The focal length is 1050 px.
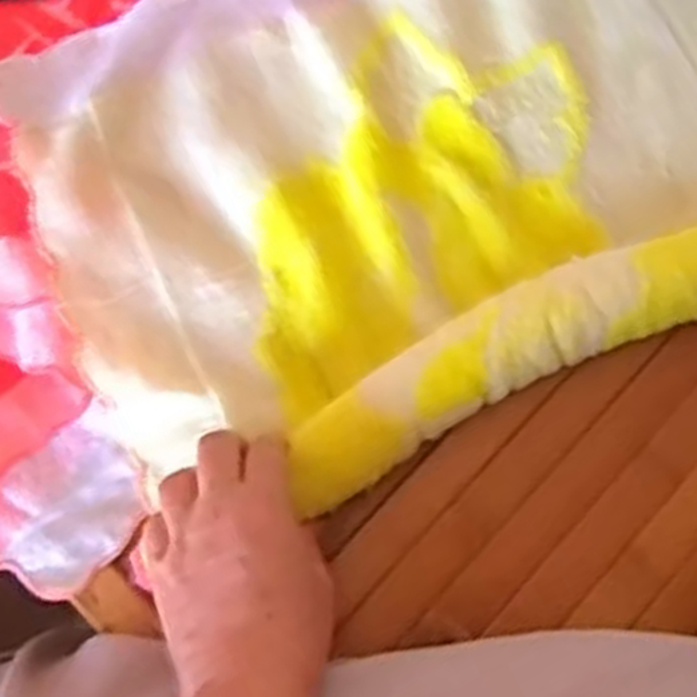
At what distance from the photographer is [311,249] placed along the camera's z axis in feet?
1.848

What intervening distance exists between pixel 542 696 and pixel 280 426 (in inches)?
7.73

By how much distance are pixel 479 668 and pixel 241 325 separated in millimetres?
220

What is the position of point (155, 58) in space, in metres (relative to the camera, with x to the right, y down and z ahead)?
(-0.108, -0.163, 0.581)

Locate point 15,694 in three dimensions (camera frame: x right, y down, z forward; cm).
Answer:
(-16.0, 16.5, 53.8)

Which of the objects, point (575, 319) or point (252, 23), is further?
point (252, 23)

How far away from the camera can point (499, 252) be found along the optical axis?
0.564m

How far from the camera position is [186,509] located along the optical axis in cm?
49.1

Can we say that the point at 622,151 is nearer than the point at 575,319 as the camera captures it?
No

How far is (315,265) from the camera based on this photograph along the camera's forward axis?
1.851ft

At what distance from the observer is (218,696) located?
0.418m

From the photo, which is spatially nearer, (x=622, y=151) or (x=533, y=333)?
(x=533, y=333)

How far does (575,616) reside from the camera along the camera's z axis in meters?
0.529

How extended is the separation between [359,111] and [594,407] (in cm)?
20.9

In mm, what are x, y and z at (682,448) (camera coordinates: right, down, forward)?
(174, 52, 541)

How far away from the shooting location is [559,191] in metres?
0.567

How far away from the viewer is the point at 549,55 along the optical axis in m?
0.586

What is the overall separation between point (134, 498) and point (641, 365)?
0.272 meters

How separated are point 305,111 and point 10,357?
8.16 inches

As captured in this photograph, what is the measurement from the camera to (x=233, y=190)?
57.7 centimetres

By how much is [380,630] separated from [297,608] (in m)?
0.085
